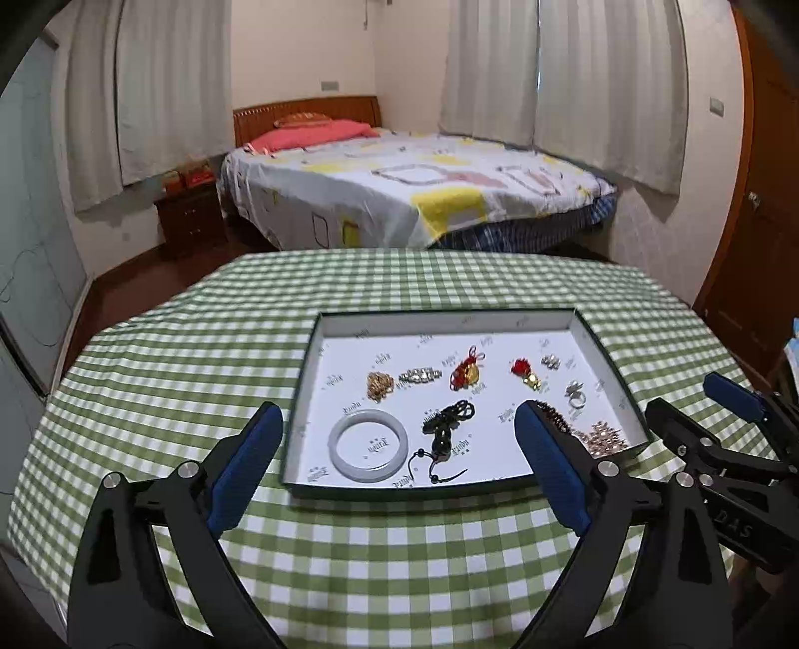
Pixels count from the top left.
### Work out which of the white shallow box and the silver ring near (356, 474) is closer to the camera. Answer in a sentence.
The silver ring is nearer the lens.

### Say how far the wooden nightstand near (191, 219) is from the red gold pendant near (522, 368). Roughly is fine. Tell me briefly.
Roughly 84 in in a straight line.

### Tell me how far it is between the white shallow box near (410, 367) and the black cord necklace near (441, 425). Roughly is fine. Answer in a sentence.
My estimate is 3 in.

